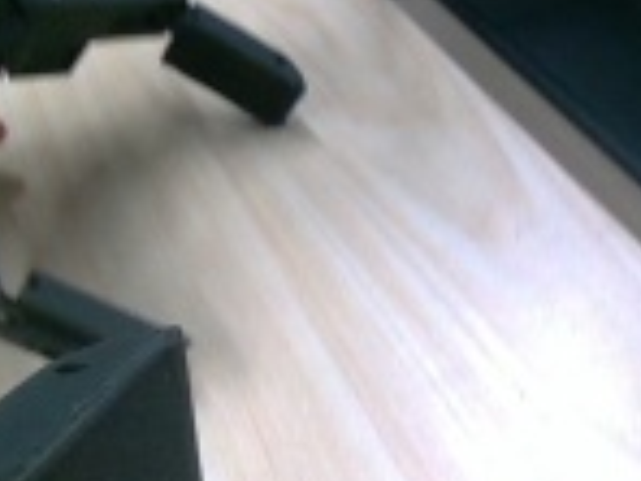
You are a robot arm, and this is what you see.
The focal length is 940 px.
the spot at pixel (218, 361) range from camera (metres) = 0.236
the spot at pixel (71, 54) distance from viewpoint (metres) = 0.276
measured depth of the spot at pixel (365, 192) (metres) = 0.261
the spot at pixel (608, 322) z-depth (metres) = 0.208
the spot at pixel (292, 236) depth estimate (metres) = 0.258
real distance the spot at pixel (365, 192) to the spot at pixel (301, 340) (metres) = 0.049
the spot at pixel (301, 340) depth estimate (metres) = 0.233
